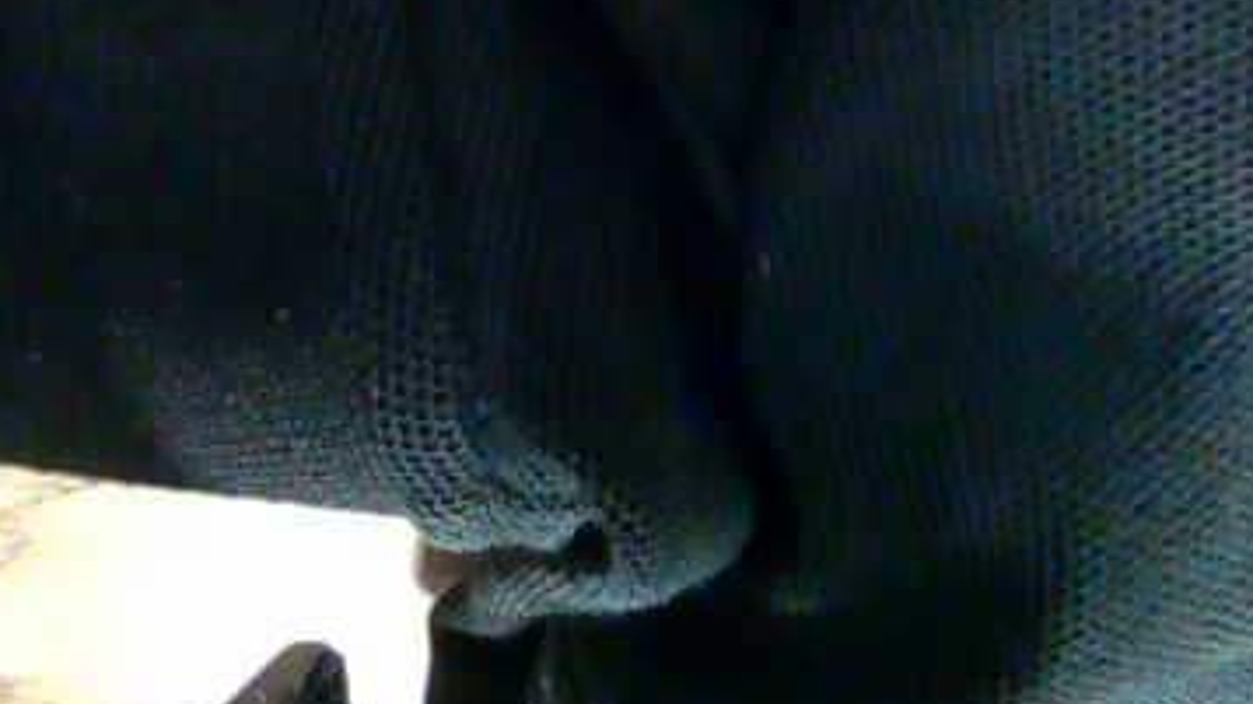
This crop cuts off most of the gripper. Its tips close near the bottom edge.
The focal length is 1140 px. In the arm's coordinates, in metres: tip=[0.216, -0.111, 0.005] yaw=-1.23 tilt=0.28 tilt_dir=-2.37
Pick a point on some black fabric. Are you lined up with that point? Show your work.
Black fabric: pixel (820, 138)
Going straight down, the gripper lands at: (543, 697)
Offset right in the picture ≈ 0.016 m
Offset up in the picture ≈ 0.053 m
Picture right, in the arm's axes = (cos(yaw), sin(yaw)) = (cos(-1.23), sin(-1.23)) = (0.334, -0.942)
Picture up, in the arm's axes = (-sin(yaw), cos(yaw)) = (0.942, 0.334)
Move = offset right * picture right + offset up * picture up = 0.016 * (0.334, -0.942) + 0.053 * (0.942, 0.334) = (0.055, 0.003) m
New position = tip + move = (0.216, -0.111) + (0.055, 0.003) = (0.271, -0.108) m
Distance to move = sqrt(0.055^2 + 0.003^2) = 0.055 m
Lined up (within 0.02 m)? 0.055 >= 0.02, so no
